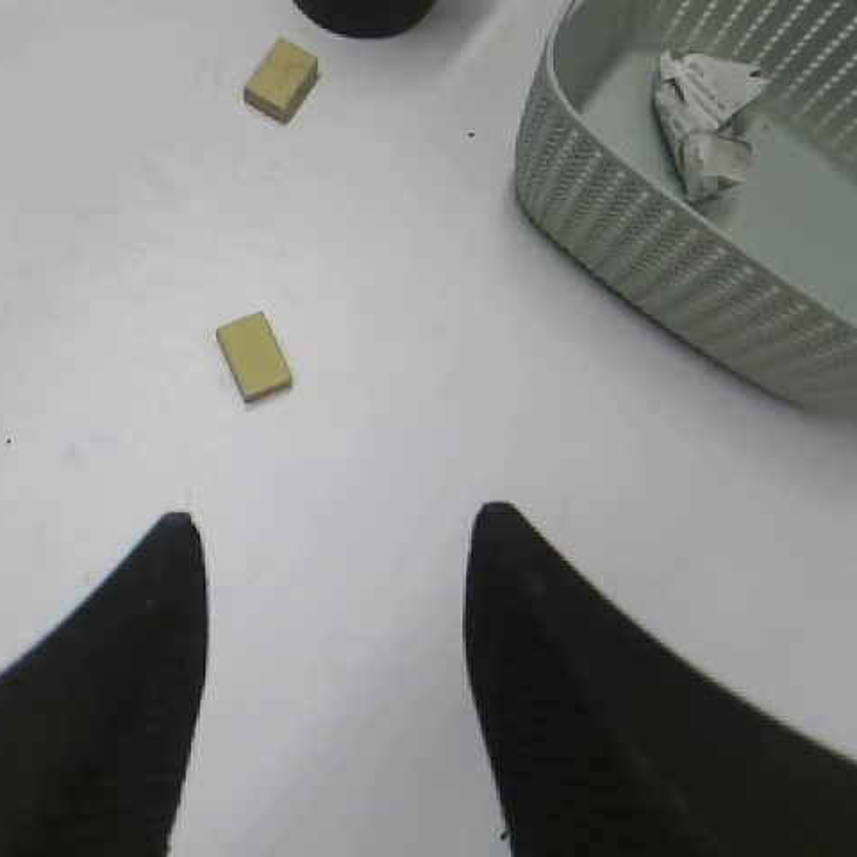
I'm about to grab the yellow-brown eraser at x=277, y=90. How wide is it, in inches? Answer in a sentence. The width of the yellow-brown eraser at x=277, y=90 is 0.9 inches.
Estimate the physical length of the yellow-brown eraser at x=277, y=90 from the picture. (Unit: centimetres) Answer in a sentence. At full length, the yellow-brown eraser at x=277, y=90 measures close to 3.3 centimetres.
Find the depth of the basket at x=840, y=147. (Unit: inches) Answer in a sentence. In this image, the depth of the basket at x=840, y=147 is roughly 16.1 inches.
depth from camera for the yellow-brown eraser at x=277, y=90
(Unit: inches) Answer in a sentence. In this image, the depth of the yellow-brown eraser at x=277, y=90 is roughly 15.1 inches.
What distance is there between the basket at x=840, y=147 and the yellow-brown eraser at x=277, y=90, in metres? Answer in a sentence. Taking depth into account, the basket at x=840, y=147 and the yellow-brown eraser at x=277, y=90 are 0.260 metres apart.
